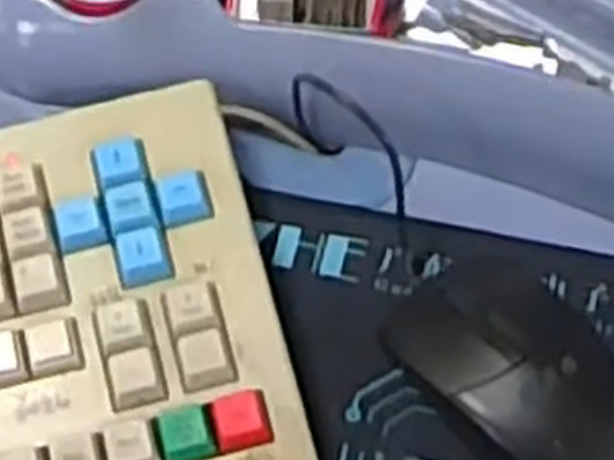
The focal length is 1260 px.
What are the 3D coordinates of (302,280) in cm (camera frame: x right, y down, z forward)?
(-0.1, 1.9, 47.6)

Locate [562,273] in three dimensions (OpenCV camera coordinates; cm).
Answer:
(9.8, 1.7, 47.6)

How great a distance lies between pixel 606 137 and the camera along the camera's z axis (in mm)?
465

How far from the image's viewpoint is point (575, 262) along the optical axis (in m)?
0.48

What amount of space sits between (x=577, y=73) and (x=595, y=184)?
0.139 feet

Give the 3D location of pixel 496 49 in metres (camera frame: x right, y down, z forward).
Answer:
(0.071, -0.067, 0.475)

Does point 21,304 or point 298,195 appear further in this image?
point 298,195

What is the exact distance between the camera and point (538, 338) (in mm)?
427

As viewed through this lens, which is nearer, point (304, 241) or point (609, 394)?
point (609, 394)

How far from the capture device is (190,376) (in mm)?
431

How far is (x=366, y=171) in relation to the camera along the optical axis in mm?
501

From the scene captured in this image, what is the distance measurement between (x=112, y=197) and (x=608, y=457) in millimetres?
198

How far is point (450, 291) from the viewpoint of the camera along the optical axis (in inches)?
17.36

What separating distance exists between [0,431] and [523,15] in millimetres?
245

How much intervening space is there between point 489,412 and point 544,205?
105 mm

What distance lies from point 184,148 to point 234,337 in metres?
0.08

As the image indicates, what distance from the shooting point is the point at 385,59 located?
0.48m

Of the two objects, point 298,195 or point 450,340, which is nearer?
point 450,340

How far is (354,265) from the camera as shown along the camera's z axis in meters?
0.48

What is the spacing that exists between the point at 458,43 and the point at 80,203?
15.3cm

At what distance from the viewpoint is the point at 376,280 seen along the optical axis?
476mm
